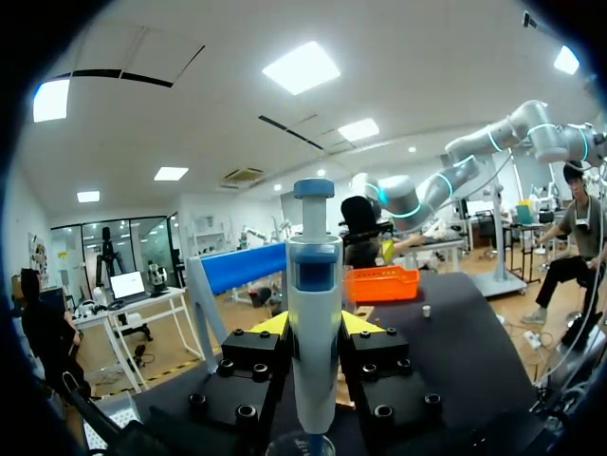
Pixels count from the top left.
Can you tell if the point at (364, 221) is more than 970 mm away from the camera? no
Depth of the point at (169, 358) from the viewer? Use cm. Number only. 144.8
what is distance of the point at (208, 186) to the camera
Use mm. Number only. 4342
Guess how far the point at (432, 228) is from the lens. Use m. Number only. 2.285
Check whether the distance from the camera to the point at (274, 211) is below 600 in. yes
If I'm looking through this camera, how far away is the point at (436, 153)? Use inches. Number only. 167.3
